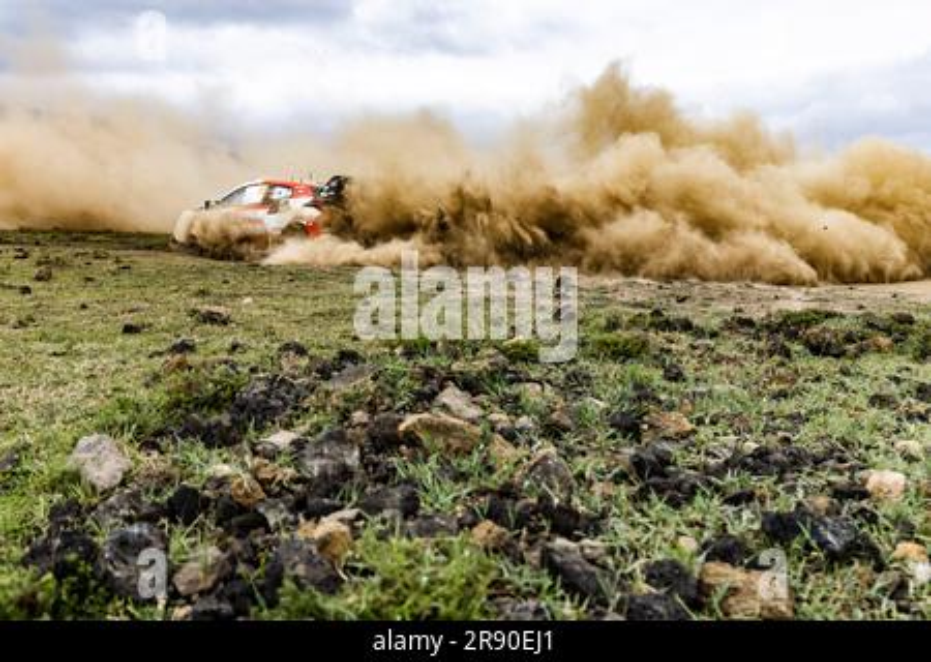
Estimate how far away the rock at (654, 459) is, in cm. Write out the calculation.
Endpoints: (629, 461), (673, 461)
Actual size ≈ 22.2 cm
Size in pixels = 673 - 629 = 44 px
Focal length ≈ 1050 px
Distance from the camera = focal length * actual size / size in pixels = 1050 * 22.2 / 44 = 529.8 cm
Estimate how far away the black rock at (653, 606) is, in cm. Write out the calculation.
Endpoints: (624, 613), (690, 613)
Actual size ≈ 24.0 cm
Size in pixels = 690 - 624 = 66 px
Distance from the camera = focal length * actual size / size in pixels = 1050 * 24.0 / 66 = 381.8 cm
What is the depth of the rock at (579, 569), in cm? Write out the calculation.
Endpoints: (546, 543), (605, 601)
Actual size ≈ 32.1 cm
Size in pixels = sqrt((605 - 546)^2 + (601 - 543)^2) = 83 px
Distance from the camera = focal length * actual size / size in pixels = 1050 * 32.1 / 83 = 406.1 cm
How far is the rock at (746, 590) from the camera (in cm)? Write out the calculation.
Endpoints: (702, 590), (790, 590)
Actual size ≈ 33.6 cm
Size in pixels = 790 - 702 = 88 px
Distance from the camera = focal length * actual size / size in pixels = 1050 * 33.6 / 88 = 400.9 cm
